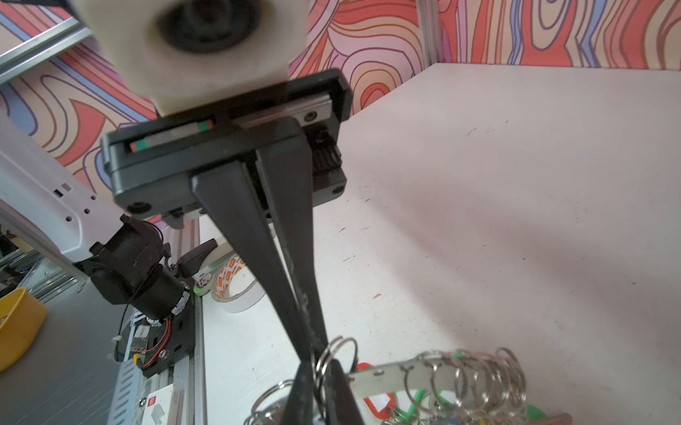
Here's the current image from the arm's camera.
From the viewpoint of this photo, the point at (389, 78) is 751mm away.
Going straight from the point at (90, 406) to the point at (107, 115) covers 480mm.
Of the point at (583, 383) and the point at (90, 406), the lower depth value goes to the point at (583, 383).
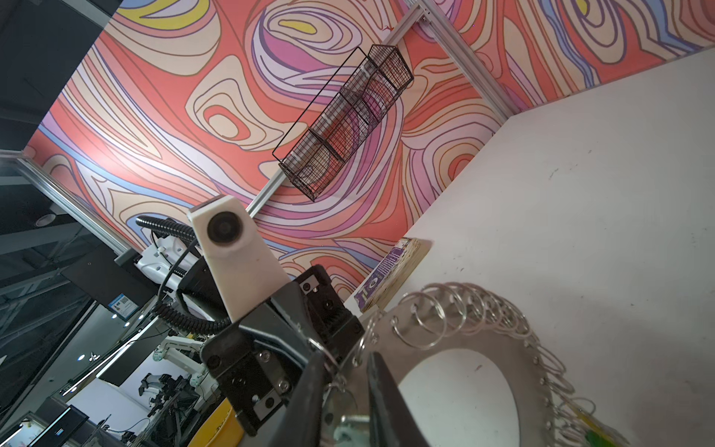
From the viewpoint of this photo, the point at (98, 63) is 638mm away.
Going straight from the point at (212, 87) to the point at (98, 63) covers 283mm.
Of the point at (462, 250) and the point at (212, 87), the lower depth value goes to the point at (462, 250).
